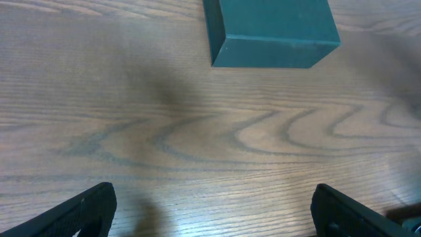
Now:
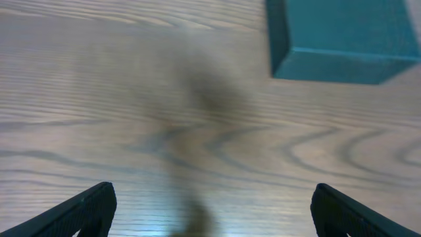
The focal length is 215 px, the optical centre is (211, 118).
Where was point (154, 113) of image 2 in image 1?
[89, 112]
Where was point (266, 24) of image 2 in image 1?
[203, 12]
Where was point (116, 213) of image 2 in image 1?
hidden
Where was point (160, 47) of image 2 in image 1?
[90, 39]
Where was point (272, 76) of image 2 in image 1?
[212, 64]
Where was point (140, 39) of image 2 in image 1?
[64, 30]
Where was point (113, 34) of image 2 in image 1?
[28, 24]
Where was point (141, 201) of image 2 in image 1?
hidden
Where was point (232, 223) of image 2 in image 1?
[183, 214]
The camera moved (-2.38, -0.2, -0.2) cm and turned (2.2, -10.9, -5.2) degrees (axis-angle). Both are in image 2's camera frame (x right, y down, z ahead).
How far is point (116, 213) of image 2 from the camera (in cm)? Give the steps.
In image 1: hidden, so can't triangulate
Estimated depth ≈ 27.8 cm
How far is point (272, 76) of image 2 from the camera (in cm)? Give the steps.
In image 1: (212, 64)
Lens distortion: small
Corrected for the turn = (212, 64) rotated by (-2.2, 10.9, 5.2) degrees = (258, 74)
Parallax in x = 258 - 272 = -14 px
Pixels from centre = 258 - 211 = 47 px
Depth = (focal length × move right - pixels from centre × move ahead) / parallax = (215 × (-2.38) - 47 × (-0.2)) / (-14) = (-511.7 - (-9.4)) / (-14) = -502.3 / (-14) = 35.9 cm
